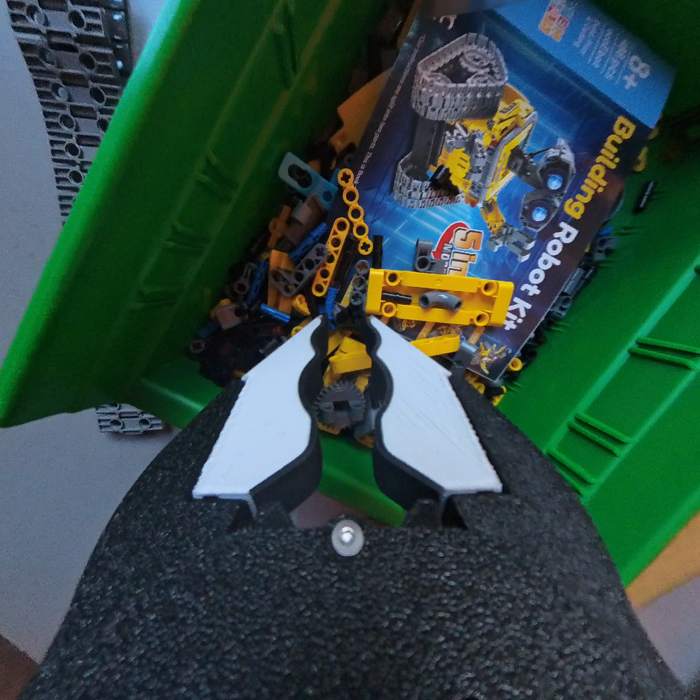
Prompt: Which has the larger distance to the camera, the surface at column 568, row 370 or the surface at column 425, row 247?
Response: The surface at column 568, row 370

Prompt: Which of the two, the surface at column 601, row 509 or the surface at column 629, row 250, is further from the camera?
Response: The surface at column 629, row 250

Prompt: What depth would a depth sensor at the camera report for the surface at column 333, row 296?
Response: 0.153 meters

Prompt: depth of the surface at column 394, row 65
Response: 0.131 meters

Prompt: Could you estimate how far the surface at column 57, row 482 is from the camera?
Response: 0.188 meters

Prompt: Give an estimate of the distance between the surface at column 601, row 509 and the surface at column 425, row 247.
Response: 0.140 meters

